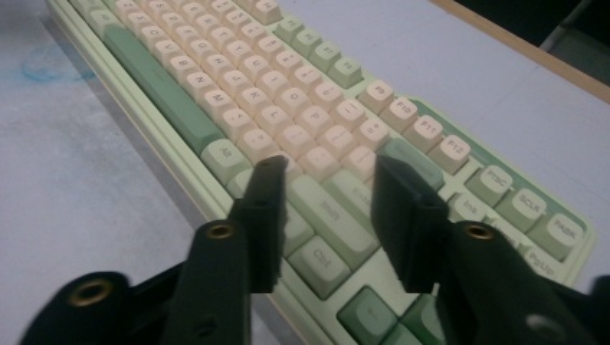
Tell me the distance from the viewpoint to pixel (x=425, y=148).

Roughly 0.180 metres

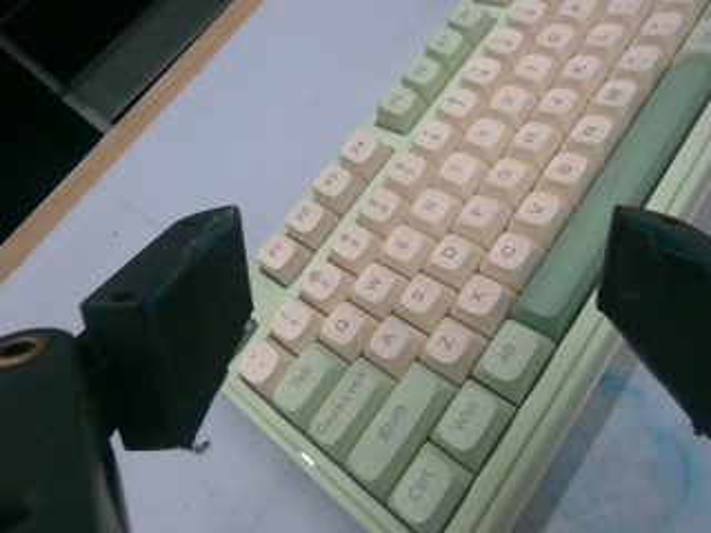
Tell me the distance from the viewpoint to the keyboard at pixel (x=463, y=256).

Roughly 0.168 metres

